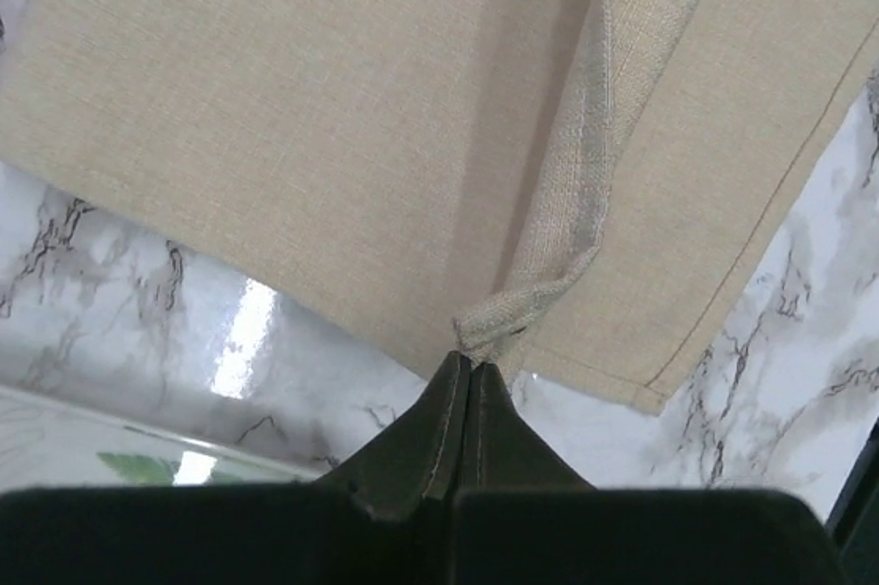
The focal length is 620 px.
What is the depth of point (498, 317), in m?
0.145
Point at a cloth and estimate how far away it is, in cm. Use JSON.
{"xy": [389, 109], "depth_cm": 21.0}
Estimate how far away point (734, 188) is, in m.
0.242
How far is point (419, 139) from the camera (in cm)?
21.4
